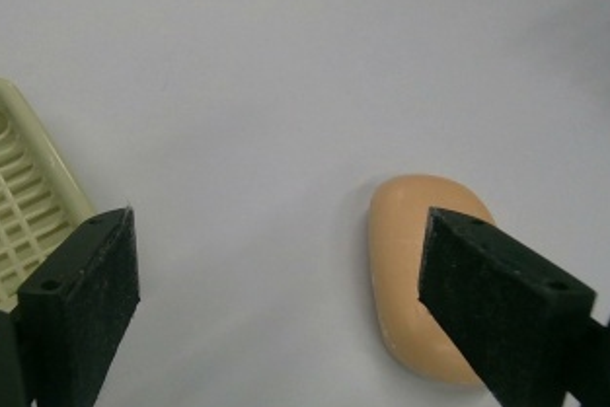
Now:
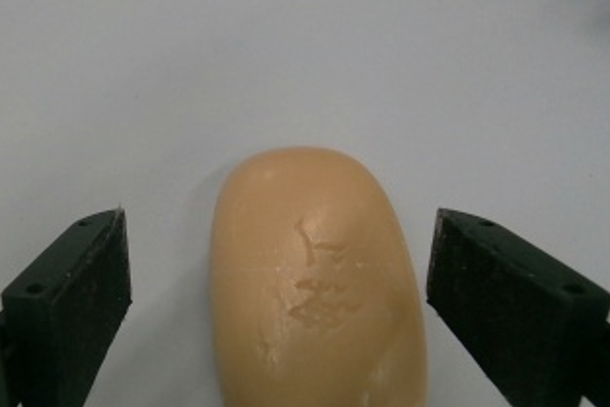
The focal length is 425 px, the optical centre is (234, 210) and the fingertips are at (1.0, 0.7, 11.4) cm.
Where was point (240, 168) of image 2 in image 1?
[386, 183]
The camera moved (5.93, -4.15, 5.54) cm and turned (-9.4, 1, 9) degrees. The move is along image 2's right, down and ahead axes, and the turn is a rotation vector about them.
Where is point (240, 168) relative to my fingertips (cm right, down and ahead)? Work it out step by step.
In image 1: (386, 183)
Lens distortion: small
Without the rotation = (386, 183) rotated by (9.4, -1, -9) degrees = (370, 89)
Shift in x = 370 - 240 = 130 px
Pixels from centre = 370 - 234 = 136 px
Depth = (focal length × move right - pixels from centre × move ahead) / shift = (425 × 5.93 - 136 × 5.54) / 130 = (2520.25 - 753.44) / 130 = 1766.81 / 130 = 13.6 cm
Right of the camera = (x - centre x) × depth / focal length = (240 - 234) × 13.6 / 425 = 0.2 cm
Down from the camera = (y - centre y) × depth / focal length = (168 - 210) × 13.6 / 425 = -1.3 cm
Offset = (right, down, depth) - fingertips = (0.2, -1.3, 13.6) - (1.0, 0.7, 11.4) = (-0.8, -2.0, 2.2) cm
Would closing now pinch that exact spot? no
